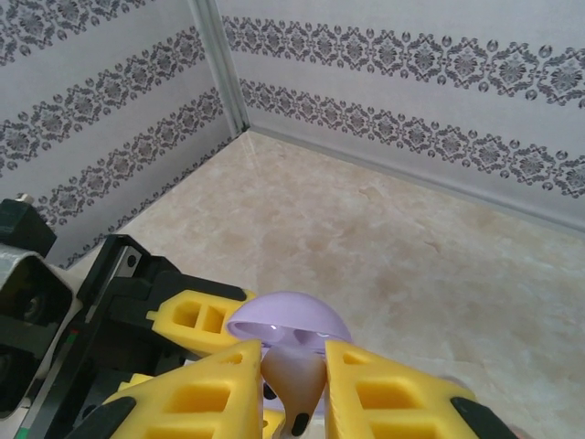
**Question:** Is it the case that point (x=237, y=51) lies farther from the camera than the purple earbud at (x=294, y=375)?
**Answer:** yes

